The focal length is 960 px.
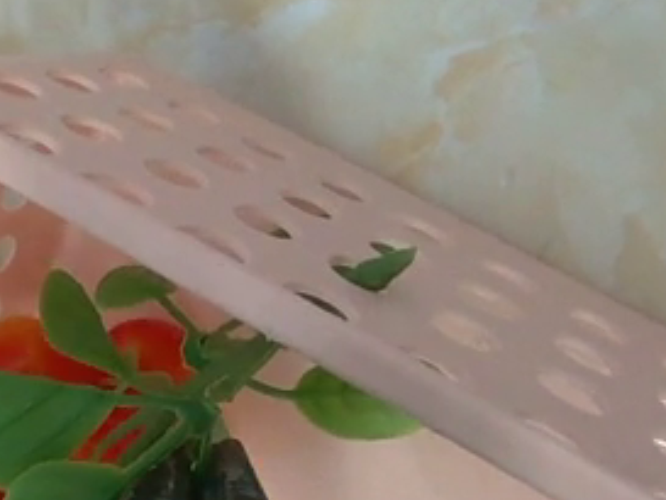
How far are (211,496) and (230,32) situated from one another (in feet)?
0.38

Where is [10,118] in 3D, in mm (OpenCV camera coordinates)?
(-45, -18, 129)

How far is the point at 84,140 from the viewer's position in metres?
0.13

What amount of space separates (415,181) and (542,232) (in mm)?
26

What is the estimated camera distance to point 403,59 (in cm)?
18.9

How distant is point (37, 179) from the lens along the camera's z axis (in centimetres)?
12.0

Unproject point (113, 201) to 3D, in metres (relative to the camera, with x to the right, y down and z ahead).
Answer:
(-0.028, -0.006, 0.118)

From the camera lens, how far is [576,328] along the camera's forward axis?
0.15m

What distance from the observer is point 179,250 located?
0.12m

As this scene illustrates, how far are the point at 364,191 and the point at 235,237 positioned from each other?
2.22 inches

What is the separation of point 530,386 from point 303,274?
30mm

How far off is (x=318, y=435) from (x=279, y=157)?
62mm

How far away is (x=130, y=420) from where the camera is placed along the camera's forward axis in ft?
0.47

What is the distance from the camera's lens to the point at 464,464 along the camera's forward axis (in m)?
0.19

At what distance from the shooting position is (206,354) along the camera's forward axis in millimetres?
160

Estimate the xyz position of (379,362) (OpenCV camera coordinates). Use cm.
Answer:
(0.5, 1.3, 10.9)

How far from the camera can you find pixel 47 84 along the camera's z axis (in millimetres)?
151
